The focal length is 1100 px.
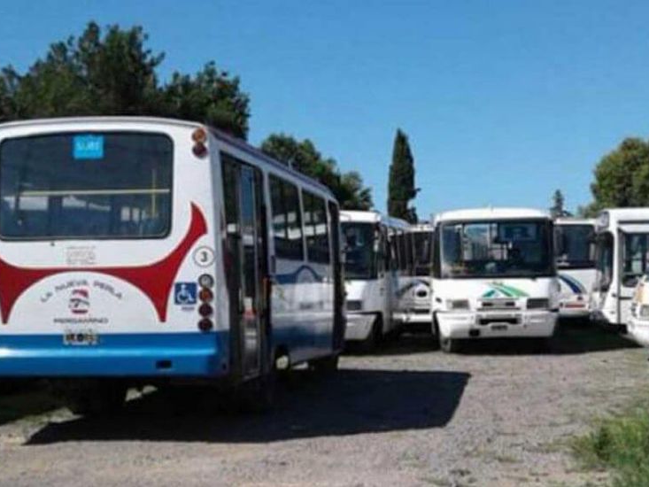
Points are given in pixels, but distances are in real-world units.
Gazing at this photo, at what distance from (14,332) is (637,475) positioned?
5693mm

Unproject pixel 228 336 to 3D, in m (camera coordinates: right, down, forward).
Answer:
(-0.89, 0.86, 10.28)

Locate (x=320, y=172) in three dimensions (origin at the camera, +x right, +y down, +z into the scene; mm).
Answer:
(-251, -5046, 77878)

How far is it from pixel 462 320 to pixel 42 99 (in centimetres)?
3531

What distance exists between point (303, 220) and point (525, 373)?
4977 millimetres

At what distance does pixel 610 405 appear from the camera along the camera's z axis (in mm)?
13042

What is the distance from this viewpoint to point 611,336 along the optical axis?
85.4 feet

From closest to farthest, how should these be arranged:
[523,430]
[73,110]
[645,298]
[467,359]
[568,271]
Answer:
[523,430]
[645,298]
[467,359]
[568,271]
[73,110]

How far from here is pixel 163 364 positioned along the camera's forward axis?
9954 mm

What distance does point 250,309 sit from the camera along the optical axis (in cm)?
1135

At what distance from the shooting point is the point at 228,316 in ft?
33.7

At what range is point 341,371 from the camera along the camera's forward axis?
706 inches

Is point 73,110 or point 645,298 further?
point 73,110

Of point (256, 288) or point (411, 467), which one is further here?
point (256, 288)

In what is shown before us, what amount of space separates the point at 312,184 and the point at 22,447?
6485mm

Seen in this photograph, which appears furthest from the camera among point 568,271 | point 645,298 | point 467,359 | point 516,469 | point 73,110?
point 73,110

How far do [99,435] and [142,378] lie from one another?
2.94ft

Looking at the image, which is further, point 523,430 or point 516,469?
point 523,430

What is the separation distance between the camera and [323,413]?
12555 mm

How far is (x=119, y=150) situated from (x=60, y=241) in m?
1.00

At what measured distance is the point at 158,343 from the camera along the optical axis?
394 inches

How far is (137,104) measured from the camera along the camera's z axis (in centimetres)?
5268

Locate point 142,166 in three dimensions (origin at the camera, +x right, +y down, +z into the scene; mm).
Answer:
(-1684, -710, 10213)
